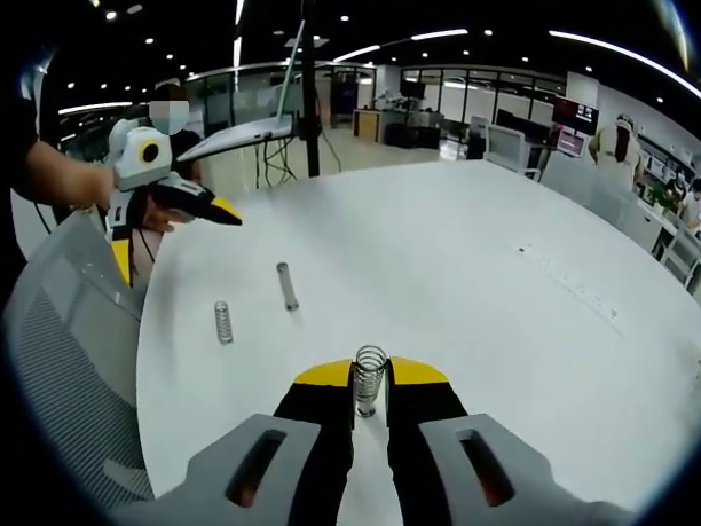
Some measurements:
What's the camera depth reading for the spring at pixel (370, 379)? Roughly is fine. 5 in
From the camera's point of view, is the point at (343, 123) or the point at (215, 267) farther away? the point at (343, 123)
What's the range from the camera to the point at (388, 115)? Roughly is fine. 173 in
Is the point at (225, 150) in front of the point at (441, 174), as seen from the camera? yep
